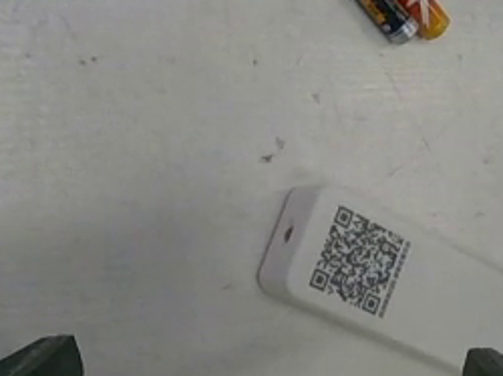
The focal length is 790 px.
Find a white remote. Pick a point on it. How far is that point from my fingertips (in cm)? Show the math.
Where the fingertips would meet: pixel (267, 361), depth ≈ 14.9 cm
White remote: pixel (349, 262), depth ≈ 23.2 cm
Ahead = object depth - fingertip depth = 23.2 - 14.9 = 8.3 cm
Right of the fingertips ≈ 2.1 cm
Down from the fingertips ≈ -1.9 cm
Distance = √(ahead² + right² + down²) = √(8.3² + 2.1² + (-1.9)²) = 8.8 cm
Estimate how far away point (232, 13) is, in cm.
23.0
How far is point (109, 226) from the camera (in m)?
0.217
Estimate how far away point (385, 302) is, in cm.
23.9
